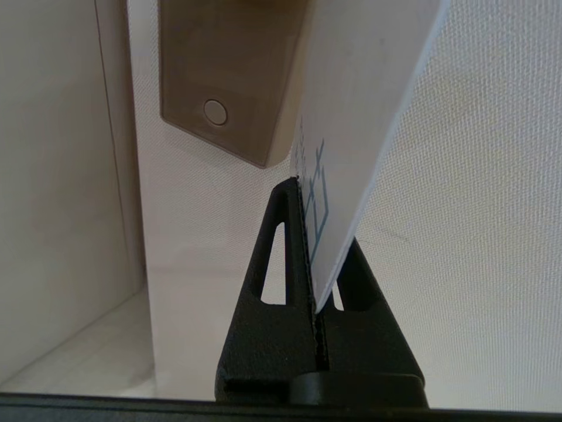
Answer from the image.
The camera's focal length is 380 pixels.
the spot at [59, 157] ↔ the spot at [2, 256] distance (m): 0.200
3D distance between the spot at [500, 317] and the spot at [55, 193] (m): 0.657
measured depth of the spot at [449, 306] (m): 0.221
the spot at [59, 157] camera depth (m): 0.591
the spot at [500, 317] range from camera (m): 0.209
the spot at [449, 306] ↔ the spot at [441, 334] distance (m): 0.027
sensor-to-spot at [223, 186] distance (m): 0.241
